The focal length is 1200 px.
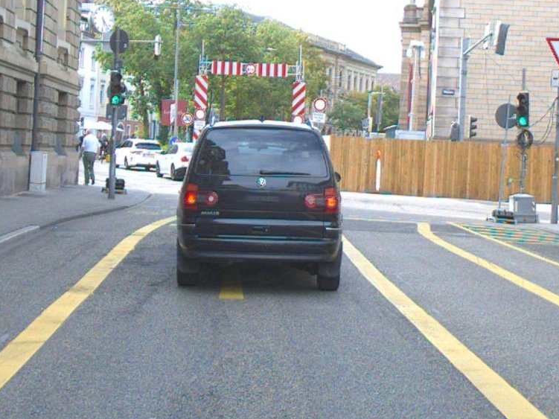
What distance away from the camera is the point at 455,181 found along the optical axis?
145 ft

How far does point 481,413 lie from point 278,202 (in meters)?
5.24

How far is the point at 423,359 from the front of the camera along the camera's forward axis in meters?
8.89

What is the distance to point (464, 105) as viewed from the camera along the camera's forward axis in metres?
47.4

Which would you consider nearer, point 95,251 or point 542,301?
point 542,301

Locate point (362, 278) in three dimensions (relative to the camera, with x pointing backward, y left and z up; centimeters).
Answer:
(-1419, -98, -77)

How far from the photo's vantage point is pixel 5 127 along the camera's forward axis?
90.9 ft

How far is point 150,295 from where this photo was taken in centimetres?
1200

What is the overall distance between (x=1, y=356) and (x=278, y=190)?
4.15 metres

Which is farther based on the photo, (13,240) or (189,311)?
(13,240)

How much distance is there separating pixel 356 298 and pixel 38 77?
21013mm

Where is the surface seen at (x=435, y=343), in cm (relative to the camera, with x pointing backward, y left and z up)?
(-964, -123, -101)

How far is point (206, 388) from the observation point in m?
7.55

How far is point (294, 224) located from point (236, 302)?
1.00 m

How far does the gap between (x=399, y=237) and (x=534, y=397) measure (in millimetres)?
13707

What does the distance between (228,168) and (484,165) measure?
109 ft

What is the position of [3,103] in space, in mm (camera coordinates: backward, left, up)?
(-27265, 6323, 2315)

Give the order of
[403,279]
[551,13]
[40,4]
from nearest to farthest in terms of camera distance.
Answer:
[403,279]
[40,4]
[551,13]

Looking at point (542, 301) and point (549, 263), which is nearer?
point (542, 301)

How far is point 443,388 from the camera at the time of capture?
778 centimetres

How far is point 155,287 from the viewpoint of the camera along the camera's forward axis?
41.8ft

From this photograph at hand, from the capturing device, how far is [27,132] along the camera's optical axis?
30535mm

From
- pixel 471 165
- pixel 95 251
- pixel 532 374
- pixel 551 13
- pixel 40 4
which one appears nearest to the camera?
pixel 532 374
